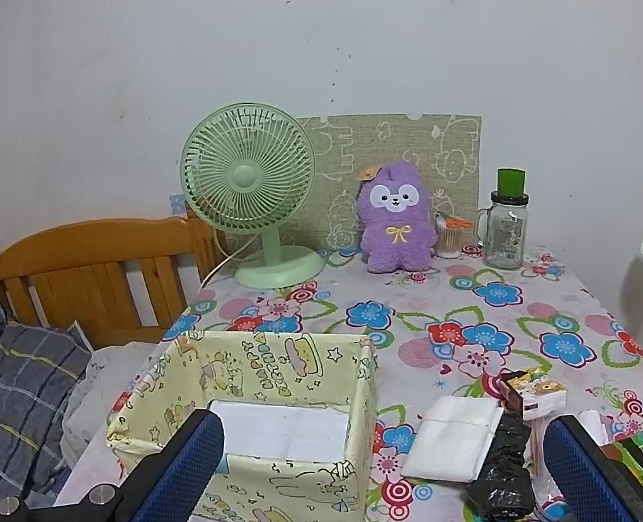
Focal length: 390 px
camera range to the spot at (550,362) (cm) = 40.6
the spot at (506,192) distance to camera (cm) = 63.1
distance camera to the spot at (211,381) (cm) = 39.1
Euclidean the spot at (285,463)–the spot at (550,362) (cm) = 35.9
the spot at (252,153) vs the spot at (285,463) closest = spot at (285,463)
